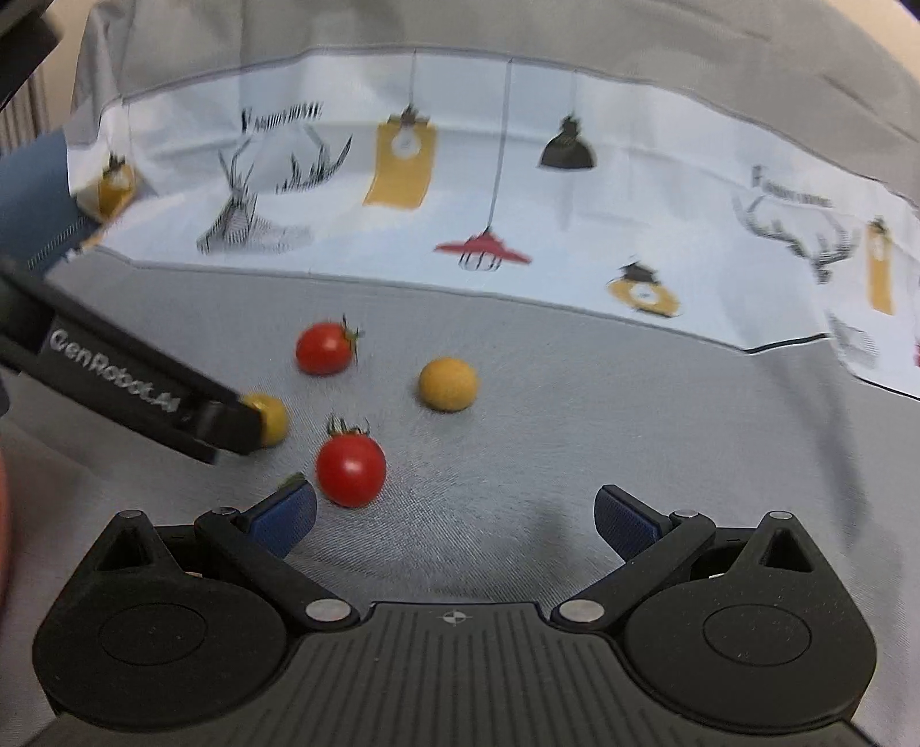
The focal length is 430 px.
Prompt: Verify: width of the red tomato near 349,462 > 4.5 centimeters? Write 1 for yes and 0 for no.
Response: 0

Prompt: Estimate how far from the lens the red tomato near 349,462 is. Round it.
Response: Roughly 17 centimeters

